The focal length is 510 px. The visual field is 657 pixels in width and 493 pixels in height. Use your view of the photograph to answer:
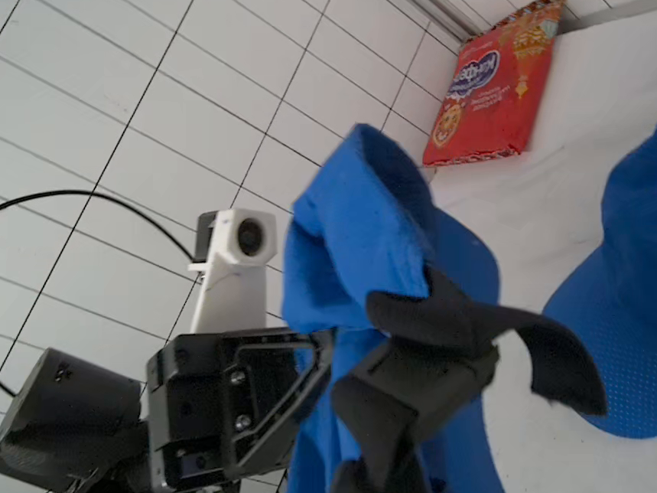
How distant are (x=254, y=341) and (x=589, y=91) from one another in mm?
517

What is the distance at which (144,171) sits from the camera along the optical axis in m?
0.722

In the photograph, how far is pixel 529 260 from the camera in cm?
57.0

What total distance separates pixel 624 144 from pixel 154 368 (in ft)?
1.597

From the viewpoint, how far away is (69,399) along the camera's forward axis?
0.302 m

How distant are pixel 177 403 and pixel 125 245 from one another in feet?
1.661

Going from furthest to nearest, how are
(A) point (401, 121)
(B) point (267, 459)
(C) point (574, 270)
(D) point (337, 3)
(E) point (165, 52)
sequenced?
1. (A) point (401, 121)
2. (D) point (337, 3)
3. (E) point (165, 52)
4. (C) point (574, 270)
5. (B) point (267, 459)

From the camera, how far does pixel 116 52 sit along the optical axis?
2.255 ft

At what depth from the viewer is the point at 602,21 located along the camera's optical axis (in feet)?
2.090

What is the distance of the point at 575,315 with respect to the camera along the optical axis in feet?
1.471

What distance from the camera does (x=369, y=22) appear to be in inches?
31.54

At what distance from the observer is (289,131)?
78.4cm

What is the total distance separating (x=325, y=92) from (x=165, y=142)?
9.71 inches

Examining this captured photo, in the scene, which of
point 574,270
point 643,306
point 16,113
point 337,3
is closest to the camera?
point 643,306

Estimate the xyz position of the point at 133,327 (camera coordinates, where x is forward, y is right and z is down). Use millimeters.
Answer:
(747, -262, 98)

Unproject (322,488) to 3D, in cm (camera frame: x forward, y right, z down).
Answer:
(20.2, -0.1, 8.3)

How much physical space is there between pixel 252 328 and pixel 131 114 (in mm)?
530

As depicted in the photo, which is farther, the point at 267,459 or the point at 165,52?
the point at 165,52

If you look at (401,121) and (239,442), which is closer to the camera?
(239,442)

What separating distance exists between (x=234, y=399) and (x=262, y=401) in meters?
0.015

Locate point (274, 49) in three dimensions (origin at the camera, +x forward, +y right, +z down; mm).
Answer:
(757, -78, -277)

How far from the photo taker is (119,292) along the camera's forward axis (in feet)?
2.408

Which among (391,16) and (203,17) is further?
(391,16)
